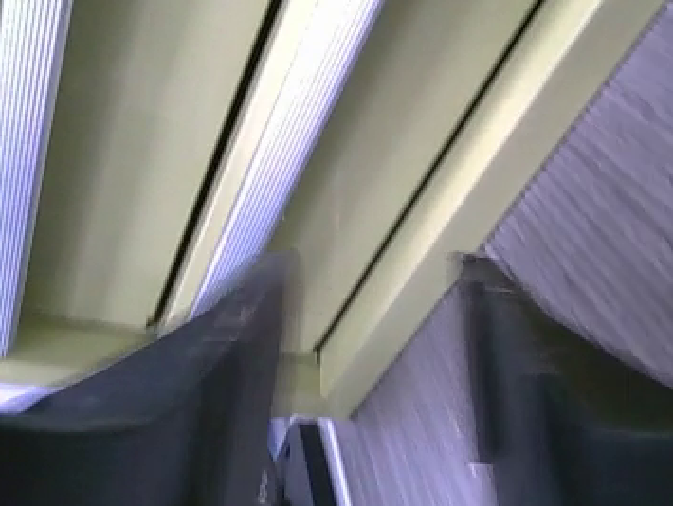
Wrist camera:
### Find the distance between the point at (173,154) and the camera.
194 millimetres.

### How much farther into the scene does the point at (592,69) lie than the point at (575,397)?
101 millimetres.

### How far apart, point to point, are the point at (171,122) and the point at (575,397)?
136 millimetres.

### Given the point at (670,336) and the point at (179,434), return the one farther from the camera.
The point at (670,336).

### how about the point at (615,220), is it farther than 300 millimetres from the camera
No.

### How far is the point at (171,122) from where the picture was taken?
187 millimetres.

